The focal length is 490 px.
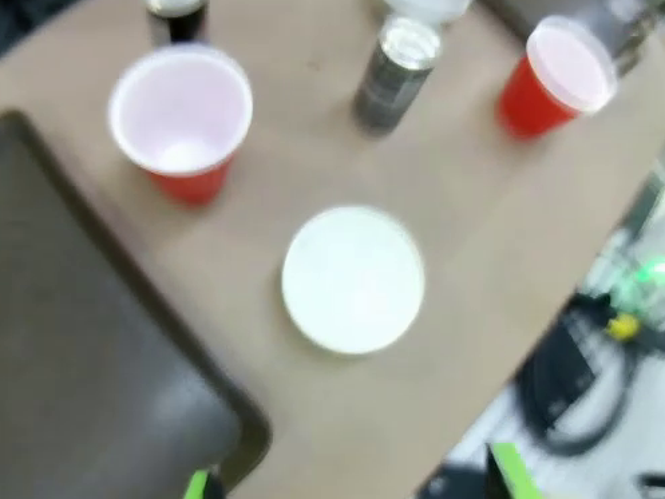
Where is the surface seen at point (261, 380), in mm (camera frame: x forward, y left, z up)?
(374, 57, -104)

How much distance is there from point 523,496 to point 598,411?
0.612 metres

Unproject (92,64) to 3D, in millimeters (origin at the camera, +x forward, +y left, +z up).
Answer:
(407, 228, 181)

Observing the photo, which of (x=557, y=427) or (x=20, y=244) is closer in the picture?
(x=20, y=244)

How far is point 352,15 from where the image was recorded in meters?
0.462

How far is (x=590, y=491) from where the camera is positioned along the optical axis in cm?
56.2

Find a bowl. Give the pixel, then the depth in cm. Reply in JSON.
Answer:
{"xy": [352, 281], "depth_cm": 37.2}

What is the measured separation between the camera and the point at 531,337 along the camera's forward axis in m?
0.427

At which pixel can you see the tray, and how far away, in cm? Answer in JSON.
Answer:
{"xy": [26, 392], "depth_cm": 31.2}

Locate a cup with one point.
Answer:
(183, 118)

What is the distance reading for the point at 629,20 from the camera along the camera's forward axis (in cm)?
54.6

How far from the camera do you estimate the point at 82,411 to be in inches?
12.70

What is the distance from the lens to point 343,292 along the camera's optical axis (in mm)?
370

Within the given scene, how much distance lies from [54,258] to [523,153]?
44.8 centimetres

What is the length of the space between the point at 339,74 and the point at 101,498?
16.71 inches

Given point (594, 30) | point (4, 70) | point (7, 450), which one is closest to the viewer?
point (7, 450)

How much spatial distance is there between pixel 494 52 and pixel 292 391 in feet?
1.344

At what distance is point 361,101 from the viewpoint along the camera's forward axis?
41.4cm

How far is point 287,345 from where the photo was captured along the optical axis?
15.19 inches

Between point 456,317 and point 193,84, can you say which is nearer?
point 193,84
